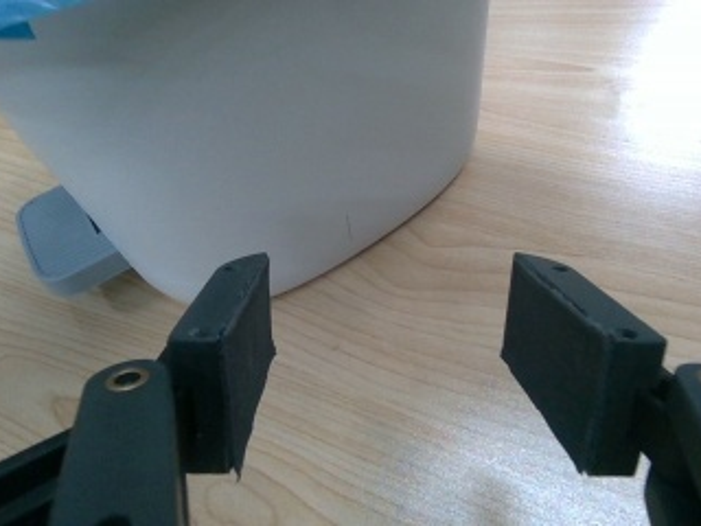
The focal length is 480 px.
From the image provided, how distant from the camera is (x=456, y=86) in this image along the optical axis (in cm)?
18.5

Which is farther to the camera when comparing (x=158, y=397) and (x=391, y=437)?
(x=391, y=437)

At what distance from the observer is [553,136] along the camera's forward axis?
23.6 centimetres

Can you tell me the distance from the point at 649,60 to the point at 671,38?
2.9 centimetres

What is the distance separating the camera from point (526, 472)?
139mm

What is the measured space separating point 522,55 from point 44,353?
30.1 cm

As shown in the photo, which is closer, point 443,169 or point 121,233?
point 121,233

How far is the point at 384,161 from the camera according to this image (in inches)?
6.99

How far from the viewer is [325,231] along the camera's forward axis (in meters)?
0.18

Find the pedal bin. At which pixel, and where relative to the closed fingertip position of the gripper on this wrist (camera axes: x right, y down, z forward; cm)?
(246,132), offset (-3.8, -4.4, 2.5)

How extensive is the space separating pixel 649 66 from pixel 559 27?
0.07m

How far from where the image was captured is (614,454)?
0.240ft

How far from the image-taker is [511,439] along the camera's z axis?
14.5cm

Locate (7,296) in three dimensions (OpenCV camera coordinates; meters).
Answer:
(-0.161, 0.016, 0.221)

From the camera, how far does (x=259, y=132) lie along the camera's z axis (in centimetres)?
14.0

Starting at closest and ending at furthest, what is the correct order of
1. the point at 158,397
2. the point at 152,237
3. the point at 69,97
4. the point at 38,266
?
the point at 158,397 < the point at 69,97 < the point at 152,237 < the point at 38,266

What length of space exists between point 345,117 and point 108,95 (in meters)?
0.07

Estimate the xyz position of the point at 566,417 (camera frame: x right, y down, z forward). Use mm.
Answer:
(36, 26, 79)
